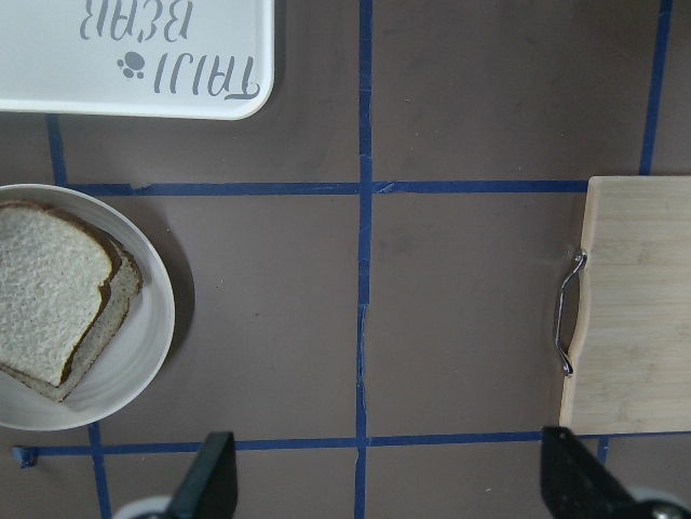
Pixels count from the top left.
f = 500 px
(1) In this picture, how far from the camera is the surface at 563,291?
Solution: ~17.4 in.
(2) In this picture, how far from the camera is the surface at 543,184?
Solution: ~16.7 in.
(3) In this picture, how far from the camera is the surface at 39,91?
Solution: ~15.1 in.
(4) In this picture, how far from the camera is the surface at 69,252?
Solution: ~14.6 in.
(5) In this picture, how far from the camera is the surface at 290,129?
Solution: ~15.9 in.
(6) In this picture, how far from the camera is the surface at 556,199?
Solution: ~16.8 in.
